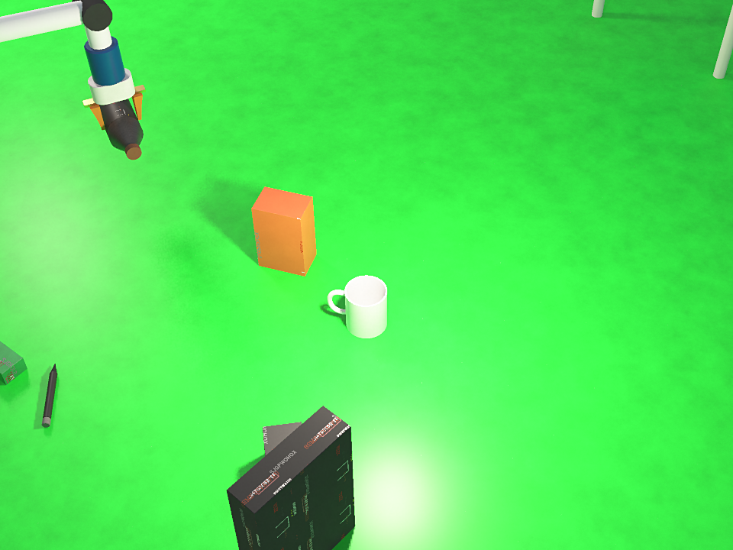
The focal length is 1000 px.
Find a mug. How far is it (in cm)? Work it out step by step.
Pixel: (363, 315)
Opposite edges: (349, 281), (379, 334)
Apparent size = √((379 - 349)² + (334 - 281)²) = 61 px
Real size ≈ 11.4 cm
Distance = focal length × real size / apparent size = 1000 × 11.4 / 61 = 186.9 cm
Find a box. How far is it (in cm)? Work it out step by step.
Pixel: (285, 231)
Opposite edges: (281, 190), (286, 271)
Apparent size = √((286 - 281)² + (271 - 190)²) = 81 px
Real size ≈ 16.9 cm
Distance = focal length × real size / apparent size = 1000 × 16.9 / 81 = 208.6 cm
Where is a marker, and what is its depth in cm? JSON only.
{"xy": [50, 398], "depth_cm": 178.8}
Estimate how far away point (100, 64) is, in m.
1.858
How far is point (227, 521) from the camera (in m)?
1.628
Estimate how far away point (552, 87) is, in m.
2.438
